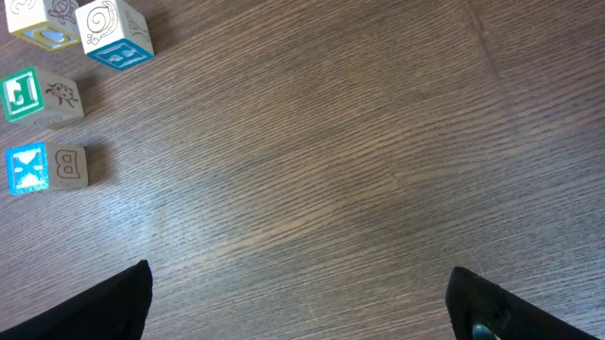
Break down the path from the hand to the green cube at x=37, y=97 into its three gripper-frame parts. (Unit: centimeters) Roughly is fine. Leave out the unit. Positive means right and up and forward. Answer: -17, 3, 12
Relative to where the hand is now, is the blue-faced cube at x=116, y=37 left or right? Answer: left
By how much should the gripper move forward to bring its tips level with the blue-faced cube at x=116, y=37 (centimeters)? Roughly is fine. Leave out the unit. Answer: 13
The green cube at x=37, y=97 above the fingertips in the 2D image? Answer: yes
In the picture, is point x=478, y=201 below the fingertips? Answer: no
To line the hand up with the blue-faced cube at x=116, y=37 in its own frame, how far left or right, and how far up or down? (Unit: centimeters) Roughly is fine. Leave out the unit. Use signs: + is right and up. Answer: -11, 7
